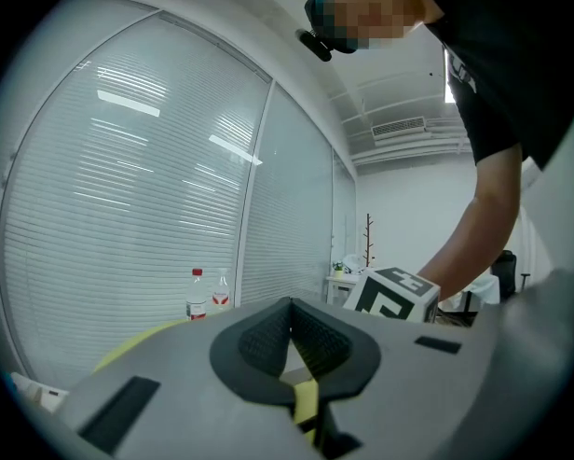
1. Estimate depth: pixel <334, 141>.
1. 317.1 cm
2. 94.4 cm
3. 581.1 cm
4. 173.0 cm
4.
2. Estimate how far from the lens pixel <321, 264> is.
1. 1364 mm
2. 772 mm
1.
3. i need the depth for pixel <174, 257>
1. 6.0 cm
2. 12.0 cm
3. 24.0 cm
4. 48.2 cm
4.
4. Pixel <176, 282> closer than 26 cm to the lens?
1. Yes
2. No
2.
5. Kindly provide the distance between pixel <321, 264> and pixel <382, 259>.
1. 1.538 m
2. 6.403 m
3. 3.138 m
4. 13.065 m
1.
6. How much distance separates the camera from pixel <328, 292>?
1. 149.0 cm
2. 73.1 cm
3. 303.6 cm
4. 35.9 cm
1.
